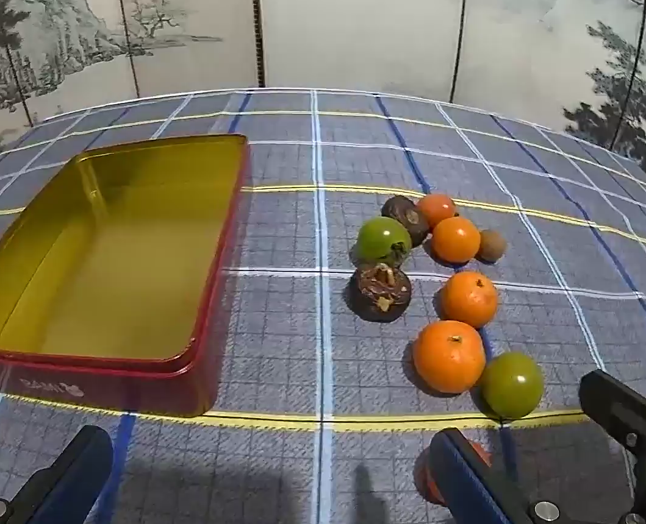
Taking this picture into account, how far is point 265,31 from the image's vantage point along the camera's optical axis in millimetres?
799

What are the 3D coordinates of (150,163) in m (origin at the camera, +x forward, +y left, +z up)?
(0.311, 0.154, 0.096)

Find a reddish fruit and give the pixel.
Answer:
(482, 453)

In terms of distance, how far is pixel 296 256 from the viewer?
269 millimetres

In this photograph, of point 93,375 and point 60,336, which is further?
point 60,336

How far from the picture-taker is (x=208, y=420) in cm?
17.2

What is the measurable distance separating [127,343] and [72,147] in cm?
40.4

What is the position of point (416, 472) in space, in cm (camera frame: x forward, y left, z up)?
(15.9, -4.9, -10.0)

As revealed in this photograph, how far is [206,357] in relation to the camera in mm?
161

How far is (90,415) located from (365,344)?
6.46 inches

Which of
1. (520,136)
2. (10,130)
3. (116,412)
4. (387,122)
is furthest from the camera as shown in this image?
(10,130)

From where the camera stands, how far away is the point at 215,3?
781 millimetres

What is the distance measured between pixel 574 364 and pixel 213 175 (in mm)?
334

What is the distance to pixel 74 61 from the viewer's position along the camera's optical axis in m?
0.943

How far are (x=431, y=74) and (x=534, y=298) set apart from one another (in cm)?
80.9

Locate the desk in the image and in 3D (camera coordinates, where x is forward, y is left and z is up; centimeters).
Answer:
(268, 516), at (13.7, 2.1, -11.3)

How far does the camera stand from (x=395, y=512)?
0.469 feet

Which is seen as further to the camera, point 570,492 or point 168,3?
point 168,3

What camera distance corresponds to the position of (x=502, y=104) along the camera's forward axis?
2.856 feet
